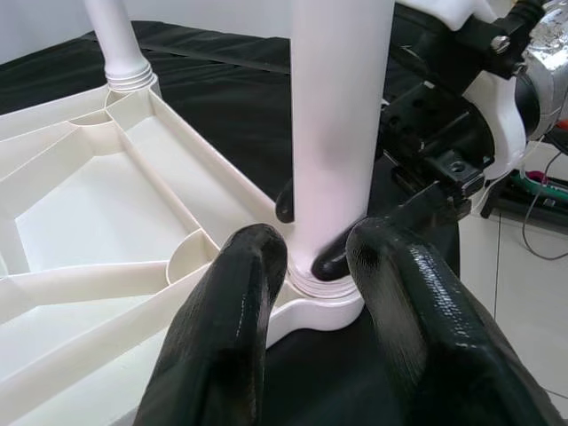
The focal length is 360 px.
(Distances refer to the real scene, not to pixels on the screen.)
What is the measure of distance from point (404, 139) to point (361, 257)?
0.109m

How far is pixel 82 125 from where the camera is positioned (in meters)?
0.314

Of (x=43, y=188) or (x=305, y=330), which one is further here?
(x=43, y=188)

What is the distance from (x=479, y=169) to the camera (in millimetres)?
176

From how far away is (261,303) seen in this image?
7.1 centimetres

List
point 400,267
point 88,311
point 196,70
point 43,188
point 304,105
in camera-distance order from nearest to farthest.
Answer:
point 400,267 < point 304,105 < point 88,311 < point 43,188 < point 196,70

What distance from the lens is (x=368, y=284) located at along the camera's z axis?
86 millimetres

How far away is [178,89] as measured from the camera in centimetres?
47.6

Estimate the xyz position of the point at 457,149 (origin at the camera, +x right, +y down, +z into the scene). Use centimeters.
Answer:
(8.1, -3.1, 17.3)

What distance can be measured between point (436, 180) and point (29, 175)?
11.78 inches

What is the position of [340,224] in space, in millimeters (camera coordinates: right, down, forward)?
(25, 6, 173)

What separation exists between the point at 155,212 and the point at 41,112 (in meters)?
0.198

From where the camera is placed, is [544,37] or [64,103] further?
[64,103]

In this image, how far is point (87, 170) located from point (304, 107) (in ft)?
0.819

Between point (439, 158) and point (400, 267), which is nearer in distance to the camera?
point (400, 267)

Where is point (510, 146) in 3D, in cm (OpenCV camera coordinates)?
(10.5, -3.1, 16.9)

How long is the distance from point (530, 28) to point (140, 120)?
0.338m

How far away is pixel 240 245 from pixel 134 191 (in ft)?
0.783

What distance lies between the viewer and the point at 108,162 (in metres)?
0.323

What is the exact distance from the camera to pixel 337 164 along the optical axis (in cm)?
15.5

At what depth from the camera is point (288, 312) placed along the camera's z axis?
20.0cm

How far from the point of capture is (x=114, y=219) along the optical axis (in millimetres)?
267

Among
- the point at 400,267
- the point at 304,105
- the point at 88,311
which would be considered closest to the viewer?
the point at 400,267
